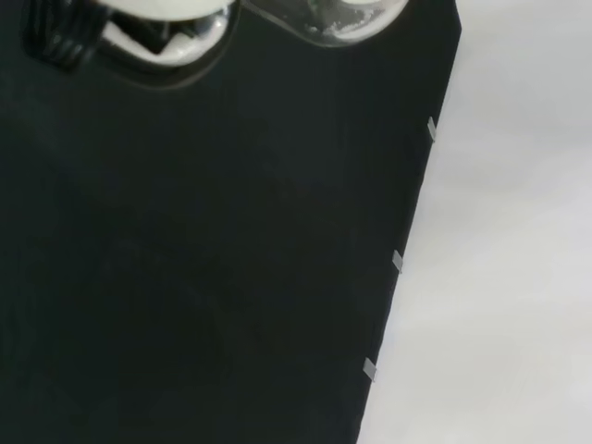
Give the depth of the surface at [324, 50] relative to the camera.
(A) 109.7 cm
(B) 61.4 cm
B

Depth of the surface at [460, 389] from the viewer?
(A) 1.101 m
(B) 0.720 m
B

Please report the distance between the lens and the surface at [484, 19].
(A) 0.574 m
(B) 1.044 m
B

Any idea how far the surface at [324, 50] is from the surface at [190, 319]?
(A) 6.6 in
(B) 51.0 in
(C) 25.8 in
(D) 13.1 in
D

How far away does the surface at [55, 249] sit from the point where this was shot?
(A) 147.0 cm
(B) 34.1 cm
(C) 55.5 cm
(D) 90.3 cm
B

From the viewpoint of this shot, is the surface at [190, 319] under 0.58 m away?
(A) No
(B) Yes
B

